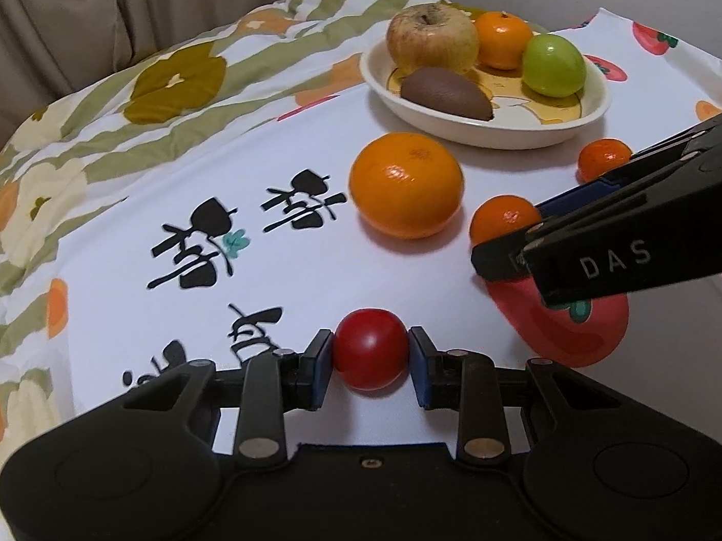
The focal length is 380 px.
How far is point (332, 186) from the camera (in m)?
0.236
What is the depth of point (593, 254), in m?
0.085
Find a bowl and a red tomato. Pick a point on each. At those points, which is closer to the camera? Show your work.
Bowl: pixel (532, 130), depth ≈ 20.2 cm
Red tomato: pixel (370, 350), depth ≈ 13.5 cm
Compare the depths: 13.5 < 20.2
Closer: red tomato
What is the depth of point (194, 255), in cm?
21.2
